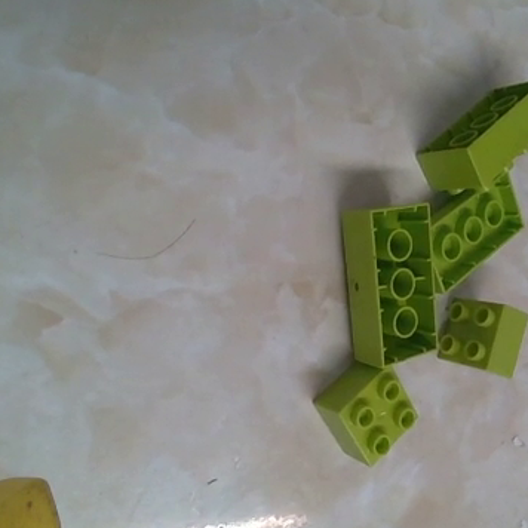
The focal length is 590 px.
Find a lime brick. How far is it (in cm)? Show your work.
Pixel: (368, 410)
Opposite edges: (339, 378), (395, 441)
Apparent size = sqrt((395 - 339)^2 + (441 - 378)^2) = 84 px
Actual size ≈ 3.6 cm
Distance from the camera = focal length * actual size / apparent size = 590 * 3.6 / 84 = 25.3 cm
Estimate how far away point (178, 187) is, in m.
0.202
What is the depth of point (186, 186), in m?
0.204
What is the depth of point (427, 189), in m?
0.270
